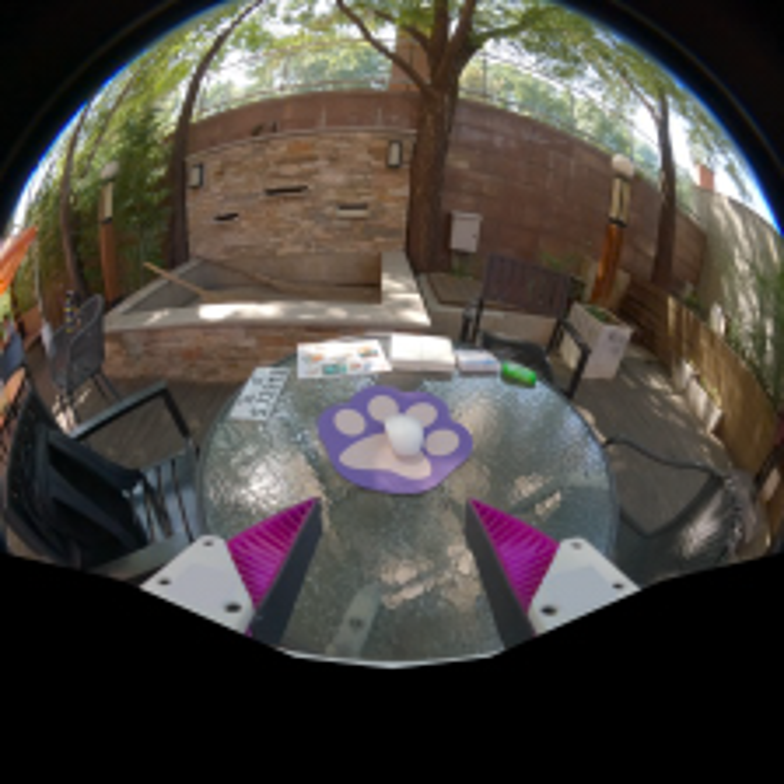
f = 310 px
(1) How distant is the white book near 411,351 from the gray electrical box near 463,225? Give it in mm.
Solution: 2914 mm
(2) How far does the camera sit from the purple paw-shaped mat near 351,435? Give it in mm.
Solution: 530 mm
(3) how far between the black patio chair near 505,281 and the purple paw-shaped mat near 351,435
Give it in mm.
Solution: 1351 mm
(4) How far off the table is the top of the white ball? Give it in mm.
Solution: 49 mm
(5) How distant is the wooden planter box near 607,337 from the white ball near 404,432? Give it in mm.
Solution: 2310 mm
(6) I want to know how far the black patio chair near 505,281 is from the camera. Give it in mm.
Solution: 1492 mm
